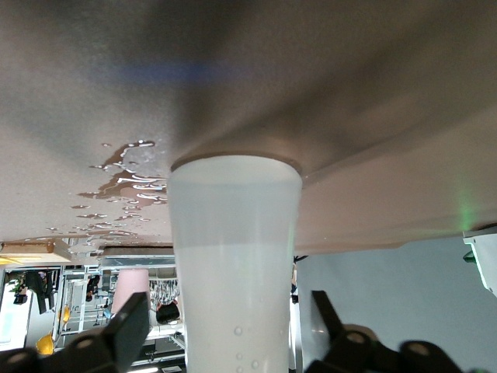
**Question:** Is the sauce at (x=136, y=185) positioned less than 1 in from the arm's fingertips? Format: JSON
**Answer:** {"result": false}

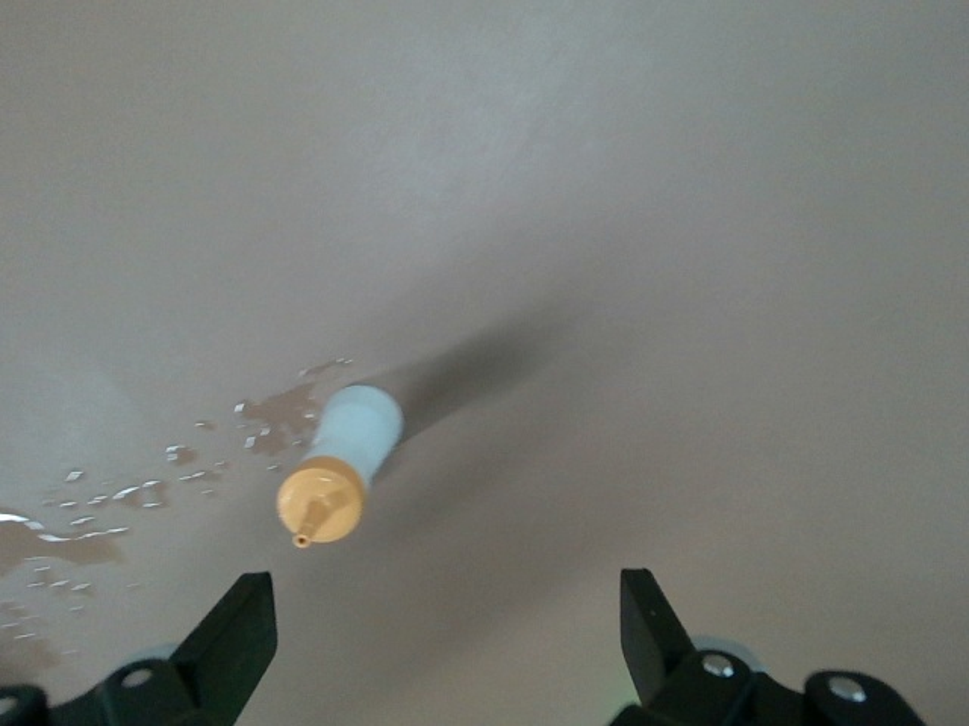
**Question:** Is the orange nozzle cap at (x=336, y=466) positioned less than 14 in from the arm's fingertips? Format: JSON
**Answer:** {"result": true}

